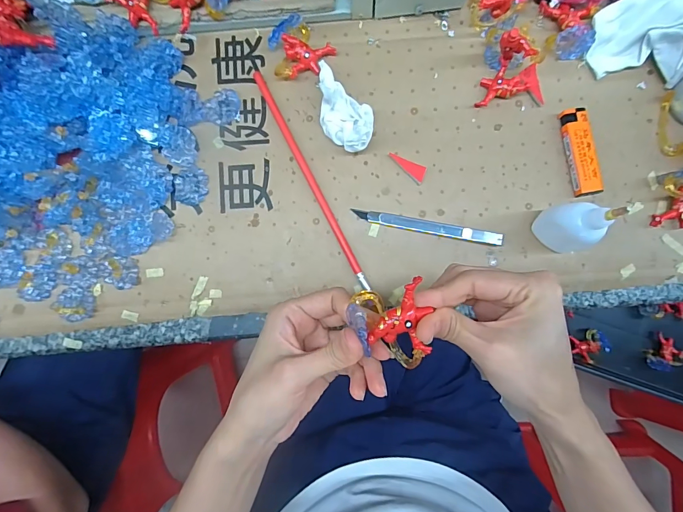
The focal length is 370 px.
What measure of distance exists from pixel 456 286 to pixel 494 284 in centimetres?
2.2

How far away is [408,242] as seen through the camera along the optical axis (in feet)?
1.136

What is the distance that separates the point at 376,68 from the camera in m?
0.363

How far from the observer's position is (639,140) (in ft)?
1.133

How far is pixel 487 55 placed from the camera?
13.92 inches

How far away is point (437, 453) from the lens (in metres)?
0.383

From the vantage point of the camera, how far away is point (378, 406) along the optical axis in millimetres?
457

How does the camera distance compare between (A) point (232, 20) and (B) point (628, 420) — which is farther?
(B) point (628, 420)

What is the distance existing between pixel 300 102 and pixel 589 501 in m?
0.393

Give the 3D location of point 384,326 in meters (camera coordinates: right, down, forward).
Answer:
(0.026, 0.042, 0.219)

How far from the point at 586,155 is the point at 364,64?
0.224 metres

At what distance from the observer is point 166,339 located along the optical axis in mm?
363

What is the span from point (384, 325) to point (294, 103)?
0.247 m

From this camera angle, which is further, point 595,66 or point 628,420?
point 628,420

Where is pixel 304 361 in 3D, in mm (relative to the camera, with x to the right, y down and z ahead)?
(-22, 63, 221)

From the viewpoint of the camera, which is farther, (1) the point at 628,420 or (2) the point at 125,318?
(1) the point at 628,420

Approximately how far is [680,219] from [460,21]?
27.8 cm

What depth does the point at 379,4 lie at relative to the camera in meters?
0.347

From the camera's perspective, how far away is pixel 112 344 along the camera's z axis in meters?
0.366

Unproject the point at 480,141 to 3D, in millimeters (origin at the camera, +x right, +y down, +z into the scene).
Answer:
(134, -108, 352)

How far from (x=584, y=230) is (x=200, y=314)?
34.0 centimetres
